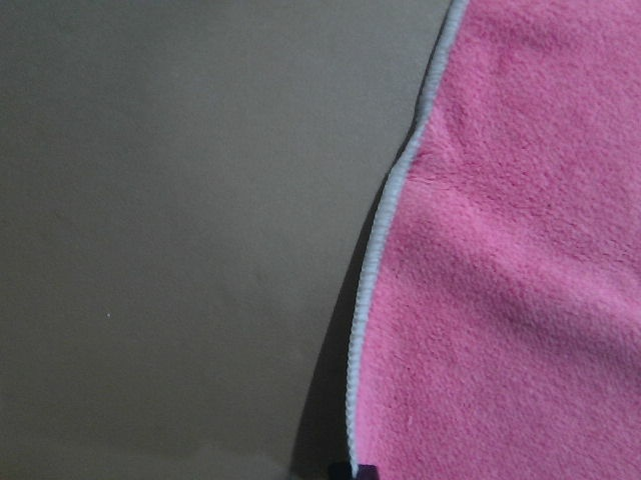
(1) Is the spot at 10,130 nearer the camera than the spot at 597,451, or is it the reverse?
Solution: spot at 10,130
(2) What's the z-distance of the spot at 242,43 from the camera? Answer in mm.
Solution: 172
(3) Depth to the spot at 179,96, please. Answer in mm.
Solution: 168
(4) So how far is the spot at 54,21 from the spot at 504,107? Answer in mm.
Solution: 170
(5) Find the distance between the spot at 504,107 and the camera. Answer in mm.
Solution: 186
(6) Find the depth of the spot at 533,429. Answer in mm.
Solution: 179
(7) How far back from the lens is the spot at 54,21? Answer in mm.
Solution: 162
